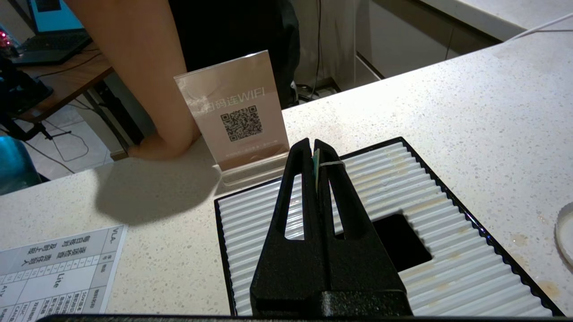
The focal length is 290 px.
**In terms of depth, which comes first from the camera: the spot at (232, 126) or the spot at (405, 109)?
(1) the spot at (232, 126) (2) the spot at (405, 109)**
1

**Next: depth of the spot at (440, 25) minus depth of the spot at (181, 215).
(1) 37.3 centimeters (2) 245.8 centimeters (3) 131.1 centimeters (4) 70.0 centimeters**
1

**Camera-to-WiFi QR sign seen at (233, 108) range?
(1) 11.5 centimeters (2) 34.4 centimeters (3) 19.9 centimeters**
2

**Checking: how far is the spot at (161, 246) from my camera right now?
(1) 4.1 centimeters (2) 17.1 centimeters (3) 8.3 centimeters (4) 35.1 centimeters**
4

